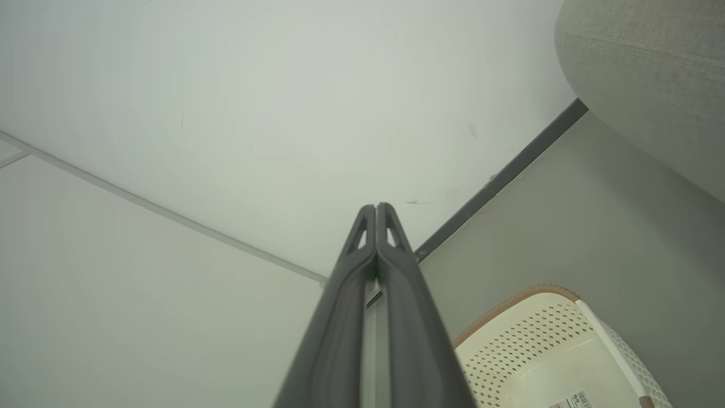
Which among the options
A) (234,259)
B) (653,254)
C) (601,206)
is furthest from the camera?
(234,259)

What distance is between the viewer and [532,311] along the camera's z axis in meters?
0.479

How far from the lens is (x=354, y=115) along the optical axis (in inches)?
29.50

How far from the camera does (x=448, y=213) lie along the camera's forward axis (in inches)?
37.28

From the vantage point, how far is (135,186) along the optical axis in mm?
931

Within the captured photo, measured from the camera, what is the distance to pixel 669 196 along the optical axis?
0.478 m

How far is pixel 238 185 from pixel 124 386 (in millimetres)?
602

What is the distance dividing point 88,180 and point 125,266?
1.165 feet

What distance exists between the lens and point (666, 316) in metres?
0.413

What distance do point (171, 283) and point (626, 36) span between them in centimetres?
110.4

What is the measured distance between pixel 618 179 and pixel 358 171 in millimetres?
618

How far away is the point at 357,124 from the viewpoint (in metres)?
0.766

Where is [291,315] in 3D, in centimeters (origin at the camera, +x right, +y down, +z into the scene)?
(-25.1, 32.7, 101.0)

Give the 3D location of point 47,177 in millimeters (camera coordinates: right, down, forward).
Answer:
(-985, -147, 849)

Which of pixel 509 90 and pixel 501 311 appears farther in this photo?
pixel 509 90

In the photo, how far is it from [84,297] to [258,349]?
475mm

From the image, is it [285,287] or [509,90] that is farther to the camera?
[285,287]

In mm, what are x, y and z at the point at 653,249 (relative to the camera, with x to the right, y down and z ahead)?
(505, 45, 467)

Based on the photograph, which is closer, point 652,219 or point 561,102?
point 652,219

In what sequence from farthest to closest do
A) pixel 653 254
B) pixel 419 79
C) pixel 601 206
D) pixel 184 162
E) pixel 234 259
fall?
pixel 234 259 > pixel 184 162 > pixel 419 79 > pixel 601 206 > pixel 653 254

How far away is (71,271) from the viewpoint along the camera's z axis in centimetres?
73.1

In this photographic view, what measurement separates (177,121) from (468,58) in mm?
770

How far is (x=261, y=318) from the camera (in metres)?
0.946
